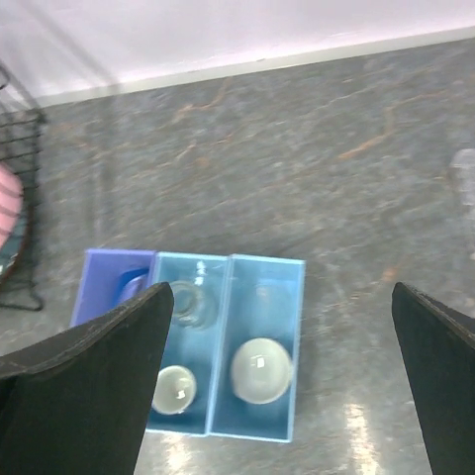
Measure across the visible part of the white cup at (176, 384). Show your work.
Physical size: about 4.5 cm
Edge pixels: (170, 414), (180, 366)
Size in pixels = sqrt((180 - 170)^2 + (414 - 366)^2) = 49 px
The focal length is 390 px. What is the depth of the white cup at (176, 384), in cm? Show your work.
Distance from the camera = focal length * physical size / size in pixels = 390 * 4.5 / 49 = 35.8 cm
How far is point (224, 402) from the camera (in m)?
0.384
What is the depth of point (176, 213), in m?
0.495
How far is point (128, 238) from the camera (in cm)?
48.5
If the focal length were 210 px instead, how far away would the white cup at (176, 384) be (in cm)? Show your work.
Distance from the camera = focal length * physical size / size in pixels = 210 * 4.5 / 49 = 19.3 cm
